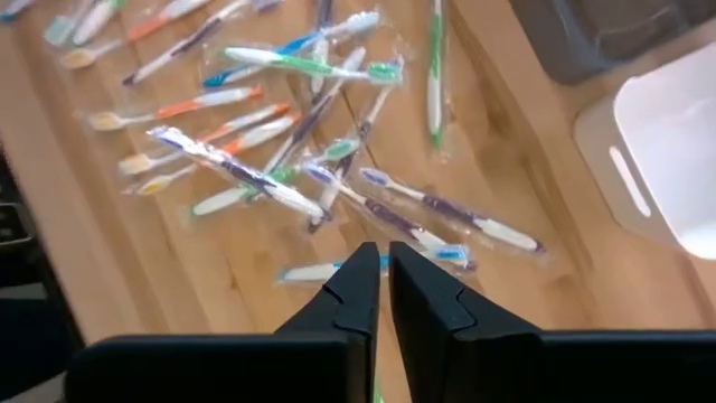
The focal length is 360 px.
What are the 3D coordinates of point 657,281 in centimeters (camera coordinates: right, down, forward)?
(26.7, 7.4, 31.8)

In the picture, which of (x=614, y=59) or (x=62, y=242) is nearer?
(x=614, y=59)

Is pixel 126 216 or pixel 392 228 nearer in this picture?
pixel 392 228

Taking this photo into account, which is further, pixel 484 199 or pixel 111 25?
pixel 111 25

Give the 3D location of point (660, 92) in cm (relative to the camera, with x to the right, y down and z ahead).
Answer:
(26.6, -9.2, 31.3)

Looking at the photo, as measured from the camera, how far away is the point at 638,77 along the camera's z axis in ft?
0.998

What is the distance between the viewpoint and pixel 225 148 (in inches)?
14.14

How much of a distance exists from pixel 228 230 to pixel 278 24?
211 millimetres

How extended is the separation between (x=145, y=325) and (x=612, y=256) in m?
0.465

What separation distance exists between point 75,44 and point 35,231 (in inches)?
8.18

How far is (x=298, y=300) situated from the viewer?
0.360 m

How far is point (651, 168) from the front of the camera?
0.315 m

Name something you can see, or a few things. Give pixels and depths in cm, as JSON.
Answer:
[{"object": "toothbrushes", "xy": [324, 168], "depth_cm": 34.4}, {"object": "white bin", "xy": [660, 146], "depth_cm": 31.4}]

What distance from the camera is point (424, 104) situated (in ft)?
1.122

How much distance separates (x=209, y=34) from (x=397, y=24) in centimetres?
18.9

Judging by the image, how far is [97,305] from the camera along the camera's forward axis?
15.39 inches

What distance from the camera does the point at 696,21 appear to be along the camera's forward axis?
31.2cm

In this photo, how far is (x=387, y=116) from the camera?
0.346 m
